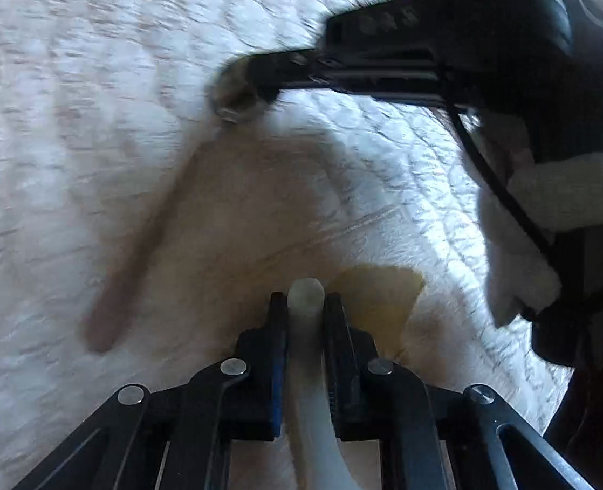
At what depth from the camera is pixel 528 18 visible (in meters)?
0.065

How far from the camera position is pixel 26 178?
4.42 inches

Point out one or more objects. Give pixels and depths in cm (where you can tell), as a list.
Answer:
- white plastic spoon (329, 483)
- quilted cloth (37, 89): 12.2 cm

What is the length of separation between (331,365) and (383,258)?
0.292ft

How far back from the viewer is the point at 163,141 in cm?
14.8

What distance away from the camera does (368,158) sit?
19.2 centimetres

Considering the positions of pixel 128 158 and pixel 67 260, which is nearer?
pixel 67 260

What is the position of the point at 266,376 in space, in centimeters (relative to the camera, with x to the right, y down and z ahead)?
(-0.9, 3.6, 8.4)

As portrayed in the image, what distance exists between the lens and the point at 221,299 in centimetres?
13.3

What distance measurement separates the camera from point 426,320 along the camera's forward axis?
171 mm

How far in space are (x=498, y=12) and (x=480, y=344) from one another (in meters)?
0.184

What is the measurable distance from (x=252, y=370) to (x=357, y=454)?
0.081 m

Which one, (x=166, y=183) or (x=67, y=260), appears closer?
(x=67, y=260)

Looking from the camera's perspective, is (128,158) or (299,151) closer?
(128,158)

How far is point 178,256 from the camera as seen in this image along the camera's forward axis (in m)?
0.132

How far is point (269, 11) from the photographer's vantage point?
19.7 cm

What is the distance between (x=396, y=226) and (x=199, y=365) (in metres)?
0.124

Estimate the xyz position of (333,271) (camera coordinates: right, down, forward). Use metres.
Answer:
(0.015, 0.013, 0.156)
